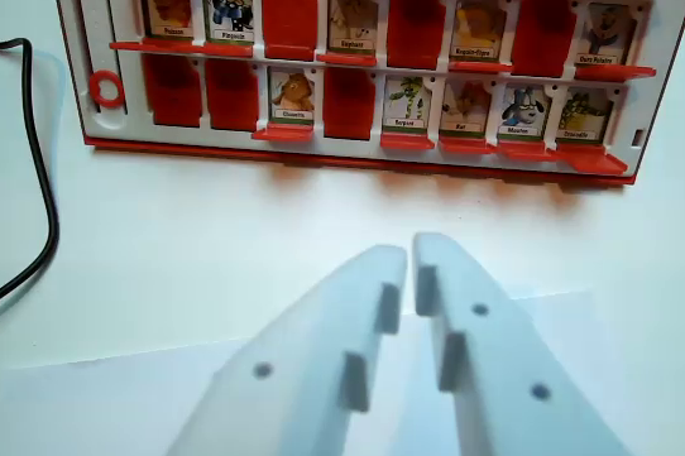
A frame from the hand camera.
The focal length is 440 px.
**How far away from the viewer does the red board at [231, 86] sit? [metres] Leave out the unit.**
0.234

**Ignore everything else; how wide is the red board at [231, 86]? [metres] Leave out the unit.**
0.027

